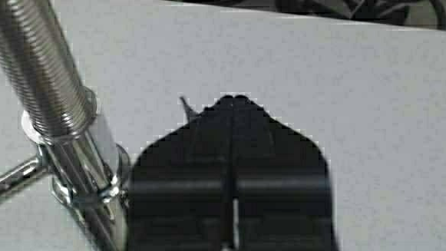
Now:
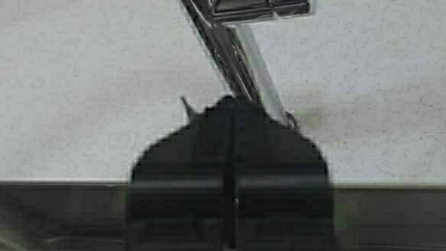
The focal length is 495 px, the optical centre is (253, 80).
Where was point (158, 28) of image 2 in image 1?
hidden
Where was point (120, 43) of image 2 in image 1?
[16, 158]
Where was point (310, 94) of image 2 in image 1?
out of view
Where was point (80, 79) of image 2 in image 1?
out of view
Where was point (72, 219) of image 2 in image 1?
out of view
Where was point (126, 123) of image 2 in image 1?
out of view
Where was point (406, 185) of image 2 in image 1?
out of view
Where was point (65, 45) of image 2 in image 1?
out of view
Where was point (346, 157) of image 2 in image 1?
out of view
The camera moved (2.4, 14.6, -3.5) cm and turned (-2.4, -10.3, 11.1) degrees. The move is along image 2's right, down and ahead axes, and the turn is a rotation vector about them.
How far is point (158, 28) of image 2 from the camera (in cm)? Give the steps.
Same point in image 1: hidden, so can't triangulate
Estimated depth ≈ 60.2 cm
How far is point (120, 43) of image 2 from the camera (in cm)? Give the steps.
Same point in image 1: (16, 158)
Lens distortion: small
Without the rotation = (16, 158) rotated by (2.4, 10.3, -11.1) degrees = (134, 166)
Parallax in y = 166 - 43 = 123 px
Pixels from centre = 166 - 80 = 86 px
Depth = (focal length · move down - pixels from centre · move ahead) / parallax = (495 · 14.6 - 86 · (-3.5)) / 123 = (7227 - (-301)) / 123 = 7528 / 123 = 61.2 cm
